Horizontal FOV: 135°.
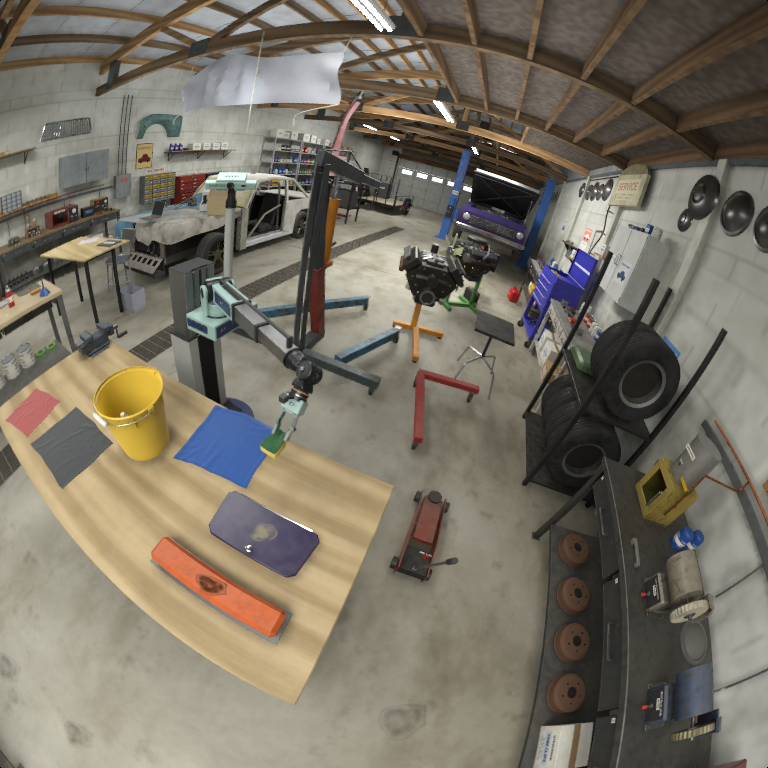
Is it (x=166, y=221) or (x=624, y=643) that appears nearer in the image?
(x=624, y=643)

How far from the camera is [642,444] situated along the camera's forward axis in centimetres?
194.1

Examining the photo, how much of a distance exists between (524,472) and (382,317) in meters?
2.687

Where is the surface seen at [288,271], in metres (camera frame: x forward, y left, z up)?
(4.976, 1.561, 1.839)

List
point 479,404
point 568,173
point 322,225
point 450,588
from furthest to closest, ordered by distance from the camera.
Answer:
point 568,173, point 479,404, point 322,225, point 450,588

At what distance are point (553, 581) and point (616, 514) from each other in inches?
26.55

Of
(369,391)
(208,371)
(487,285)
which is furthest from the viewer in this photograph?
(487,285)

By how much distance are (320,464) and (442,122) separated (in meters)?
7.935

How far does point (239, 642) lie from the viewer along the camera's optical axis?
633 mm

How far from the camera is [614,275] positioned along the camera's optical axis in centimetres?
288.3

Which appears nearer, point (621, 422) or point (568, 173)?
point (621, 422)

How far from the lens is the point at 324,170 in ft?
6.511

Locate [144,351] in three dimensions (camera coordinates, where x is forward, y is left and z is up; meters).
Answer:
(2.714, 2.452, 0.333)

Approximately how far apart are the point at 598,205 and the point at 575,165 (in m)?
1.790

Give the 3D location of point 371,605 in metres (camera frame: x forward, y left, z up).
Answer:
(1.551, 0.070, -1.249)

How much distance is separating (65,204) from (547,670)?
8627mm

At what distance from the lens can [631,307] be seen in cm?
264.9

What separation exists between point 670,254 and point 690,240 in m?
0.341

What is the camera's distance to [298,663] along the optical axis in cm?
63.2

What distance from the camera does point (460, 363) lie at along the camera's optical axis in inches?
150.55

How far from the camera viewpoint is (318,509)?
1048 millimetres

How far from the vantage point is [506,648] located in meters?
1.411

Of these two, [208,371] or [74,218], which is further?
[74,218]
